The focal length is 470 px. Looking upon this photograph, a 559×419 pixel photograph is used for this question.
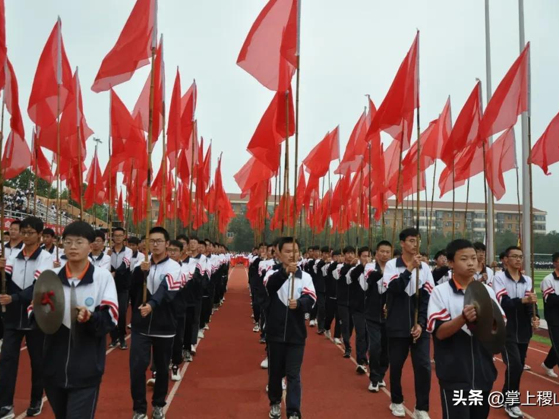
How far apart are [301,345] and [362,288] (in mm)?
2665

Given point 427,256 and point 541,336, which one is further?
point 541,336

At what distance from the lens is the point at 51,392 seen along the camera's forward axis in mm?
3172

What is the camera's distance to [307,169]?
38.6ft

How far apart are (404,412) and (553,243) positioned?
56.1 metres

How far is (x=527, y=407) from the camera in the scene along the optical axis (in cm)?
573

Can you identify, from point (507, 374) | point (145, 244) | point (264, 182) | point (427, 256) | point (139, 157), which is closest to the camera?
point (145, 244)

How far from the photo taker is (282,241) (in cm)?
498

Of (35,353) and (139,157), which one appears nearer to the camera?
(35,353)

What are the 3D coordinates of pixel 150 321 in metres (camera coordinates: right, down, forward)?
(-1.30, 1.13, 4.75)

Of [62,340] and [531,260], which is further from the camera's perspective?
[531,260]

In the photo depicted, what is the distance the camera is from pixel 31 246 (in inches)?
195

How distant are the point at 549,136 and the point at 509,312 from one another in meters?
3.90

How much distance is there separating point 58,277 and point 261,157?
5.40m

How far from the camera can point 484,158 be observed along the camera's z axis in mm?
7683

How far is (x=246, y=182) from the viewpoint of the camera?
36.2 ft

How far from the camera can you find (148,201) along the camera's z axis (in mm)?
4895

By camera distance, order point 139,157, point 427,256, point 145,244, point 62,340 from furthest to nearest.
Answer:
1. point 139,157
2. point 427,256
3. point 145,244
4. point 62,340

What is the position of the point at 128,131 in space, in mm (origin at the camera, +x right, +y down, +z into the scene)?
(-3211, -1670, 10010)

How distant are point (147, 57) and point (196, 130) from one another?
5854 millimetres

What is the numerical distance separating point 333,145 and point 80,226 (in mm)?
9091

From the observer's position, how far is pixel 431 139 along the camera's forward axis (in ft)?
33.2

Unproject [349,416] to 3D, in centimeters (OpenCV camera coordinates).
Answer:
(75, 224, 514)
